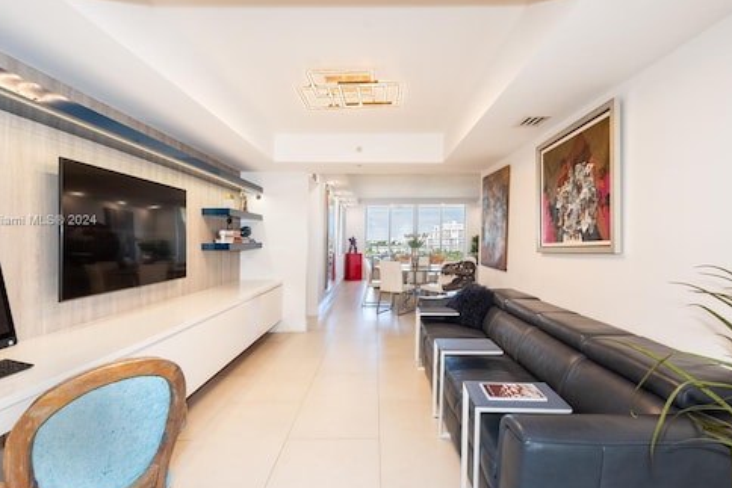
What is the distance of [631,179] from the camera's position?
2255mm

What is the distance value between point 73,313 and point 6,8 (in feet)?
5.88

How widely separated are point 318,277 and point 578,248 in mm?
5078

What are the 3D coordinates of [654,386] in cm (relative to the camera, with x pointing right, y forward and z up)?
(132, 165, -64)

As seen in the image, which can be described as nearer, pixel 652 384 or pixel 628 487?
pixel 628 487

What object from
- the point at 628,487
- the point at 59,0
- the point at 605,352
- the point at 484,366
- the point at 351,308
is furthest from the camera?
the point at 351,308

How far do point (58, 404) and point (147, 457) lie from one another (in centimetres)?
41

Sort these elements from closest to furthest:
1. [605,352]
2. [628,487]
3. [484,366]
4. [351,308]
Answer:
[628,487], [605,352], [484,366], [351,308]

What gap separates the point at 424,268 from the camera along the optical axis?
343 inches

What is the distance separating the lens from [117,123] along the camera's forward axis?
258 centimetres

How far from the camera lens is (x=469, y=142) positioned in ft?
12.7

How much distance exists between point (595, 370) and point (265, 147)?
4030 millimetres

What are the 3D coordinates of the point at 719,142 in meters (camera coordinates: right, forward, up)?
(1.70, 1.64, 0.49)

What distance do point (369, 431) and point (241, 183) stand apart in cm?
342

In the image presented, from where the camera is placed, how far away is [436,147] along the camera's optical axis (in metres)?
4.89

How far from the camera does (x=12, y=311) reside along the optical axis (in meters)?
2.20

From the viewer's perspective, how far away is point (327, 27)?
2391 millimetres

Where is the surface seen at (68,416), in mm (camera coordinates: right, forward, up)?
(-920, 1247, -531)

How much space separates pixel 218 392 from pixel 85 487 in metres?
2.44

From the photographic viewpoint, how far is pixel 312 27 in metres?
2.40

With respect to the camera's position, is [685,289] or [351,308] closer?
[685,289]

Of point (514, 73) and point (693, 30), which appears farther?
point (514, 73)

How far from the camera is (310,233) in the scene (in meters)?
6.27
